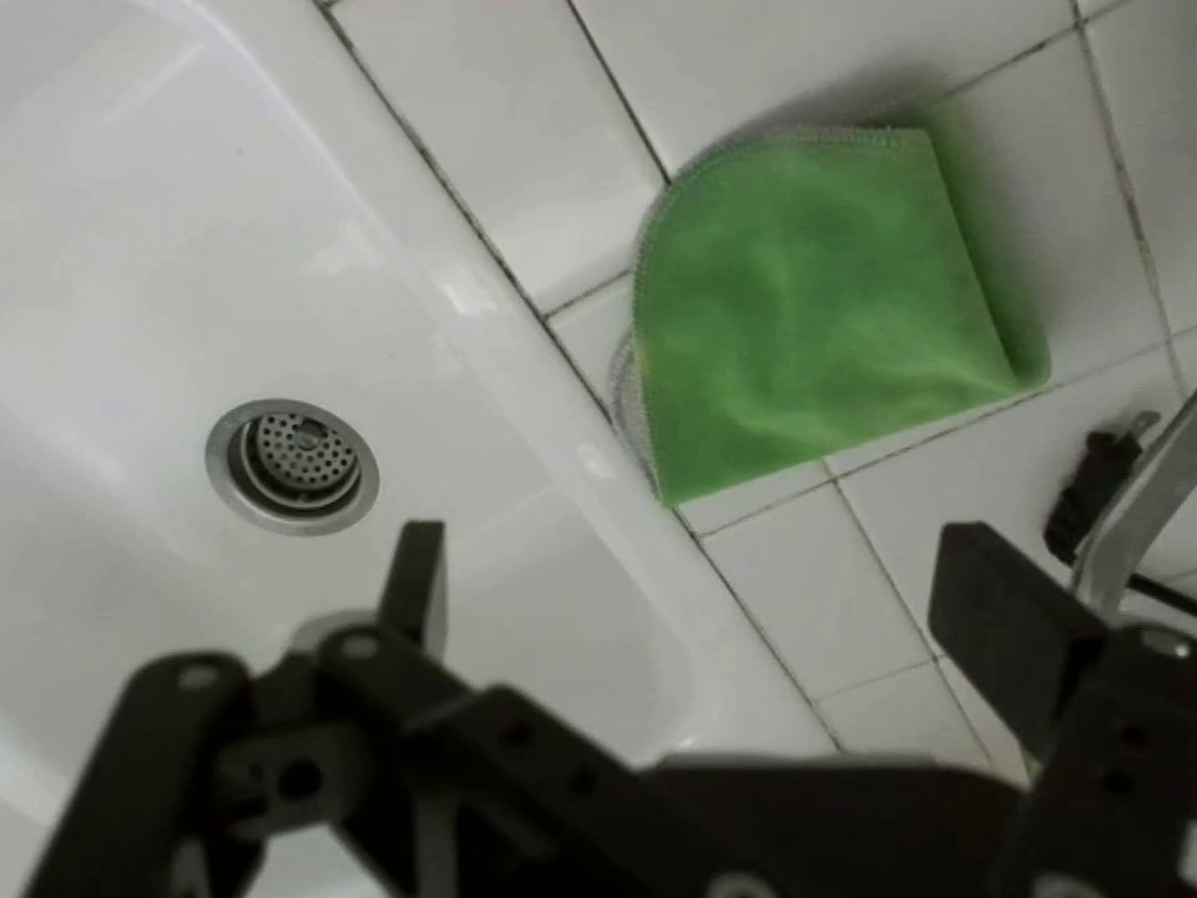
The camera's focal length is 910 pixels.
Q: gripper aperture needed for the folded green cloth? No need to be exact. Say it as you would aloud.
A: eleven centimetres
Q: distance from the white sink seen at (33, 326) to the folded green cloth seen at (819, 312)? No need to be exact. Say it as you would aloud.
A: forty-five centimetres
